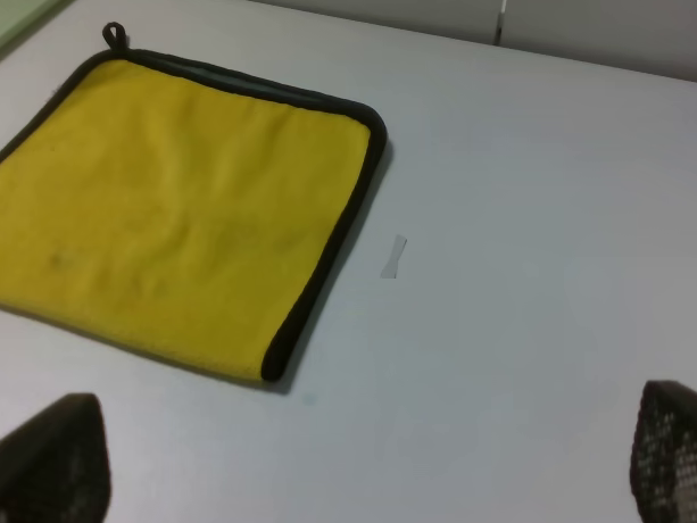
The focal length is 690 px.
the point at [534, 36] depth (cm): 65.2
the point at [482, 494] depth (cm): 37.6
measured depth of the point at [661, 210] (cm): 51.9
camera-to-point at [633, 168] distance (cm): 55.0
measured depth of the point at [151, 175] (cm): 52.4
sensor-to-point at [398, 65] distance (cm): 64.2
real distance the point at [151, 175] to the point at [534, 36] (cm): 37.6
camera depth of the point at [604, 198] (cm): 52.7
